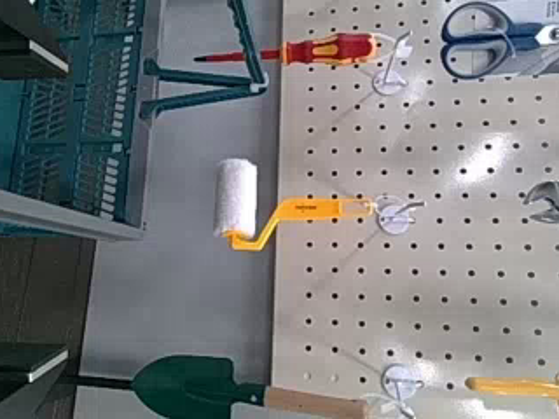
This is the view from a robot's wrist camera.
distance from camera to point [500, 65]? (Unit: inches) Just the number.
15.6
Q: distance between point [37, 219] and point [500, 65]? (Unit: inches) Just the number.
17.1
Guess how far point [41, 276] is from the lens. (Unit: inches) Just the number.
16.1
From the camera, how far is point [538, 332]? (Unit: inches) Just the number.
15.9
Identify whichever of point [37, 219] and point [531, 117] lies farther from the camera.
point [531, 117]
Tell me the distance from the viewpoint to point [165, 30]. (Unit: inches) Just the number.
23.0
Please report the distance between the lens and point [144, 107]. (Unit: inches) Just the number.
14.0
